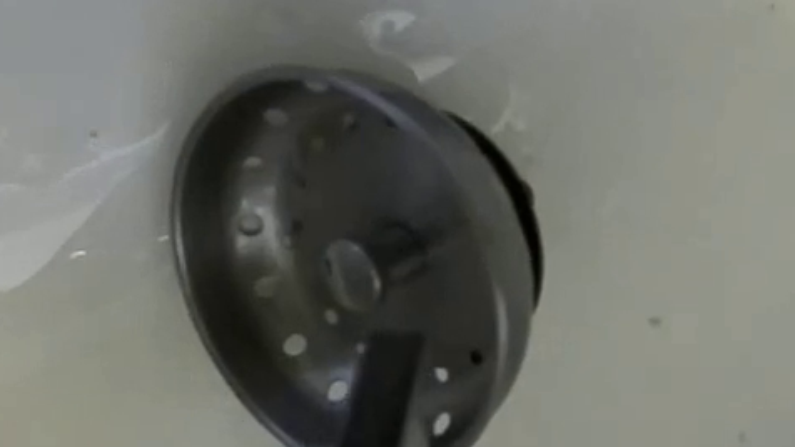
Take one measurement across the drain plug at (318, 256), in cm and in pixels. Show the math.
Real span ≈ 7.5 cm
Endpoints: (170, 227), (537, 301)
Span in pixels = sqrt((537 - 170)^2 + (301 - 227)^2) = 374 px
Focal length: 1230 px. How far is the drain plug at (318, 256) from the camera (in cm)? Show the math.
Distance = focal length * real span / span in pixels = 1230 * 7.5 / 374 = 24.7 cm
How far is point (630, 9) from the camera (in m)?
0.27
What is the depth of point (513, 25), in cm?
26.2
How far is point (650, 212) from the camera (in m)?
0.29
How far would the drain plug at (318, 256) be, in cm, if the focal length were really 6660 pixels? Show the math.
Distance = focal length * real span / span in pixels = 6660 * 7.5 / 374 = 133.6 cm
